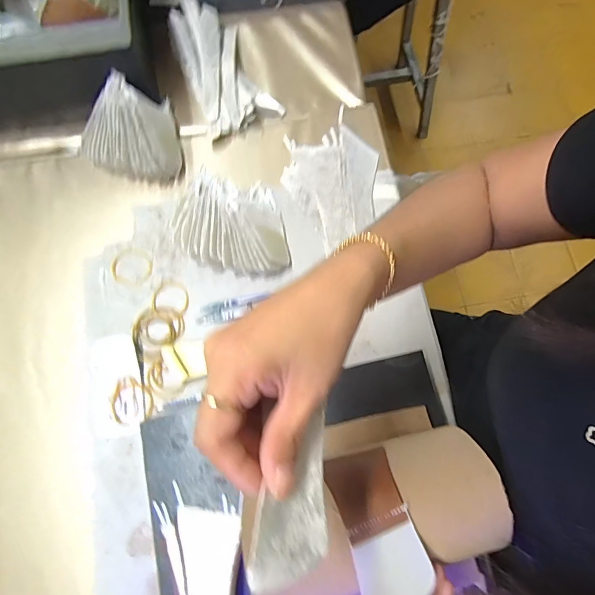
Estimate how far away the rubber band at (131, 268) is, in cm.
46.0
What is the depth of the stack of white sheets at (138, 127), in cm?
47.7
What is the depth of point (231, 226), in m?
0.44
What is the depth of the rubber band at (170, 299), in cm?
44.9
